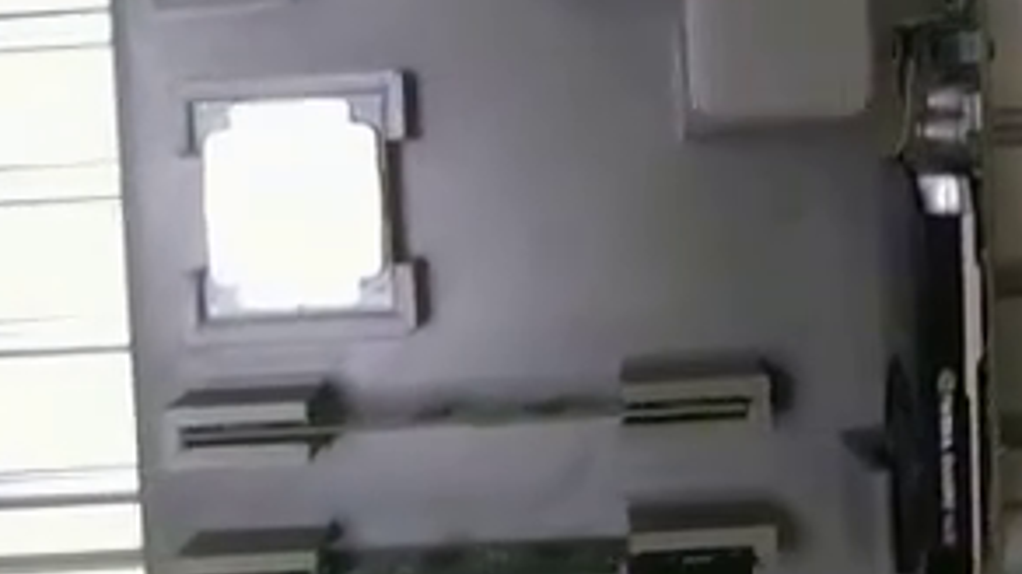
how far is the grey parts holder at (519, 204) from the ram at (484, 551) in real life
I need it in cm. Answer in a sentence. The 3D distance between the ram at (484, 551) and the grey parts holder at (519, 204) comes to 8.8 centimetres.
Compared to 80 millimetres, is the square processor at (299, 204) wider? nope
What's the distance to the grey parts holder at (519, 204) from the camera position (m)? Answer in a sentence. The camera sees the grey parts holder at (519, 204) at a depth of 0.347 metres.
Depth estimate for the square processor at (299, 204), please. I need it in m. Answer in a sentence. The estimated depth of the square processor at (299, 204) from the camera is 0.334 metres.
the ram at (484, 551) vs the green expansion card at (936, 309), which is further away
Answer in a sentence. Between the ram at (484, 551) and the green expansion card at (936, 309), the one lying at greater depth is the ram.
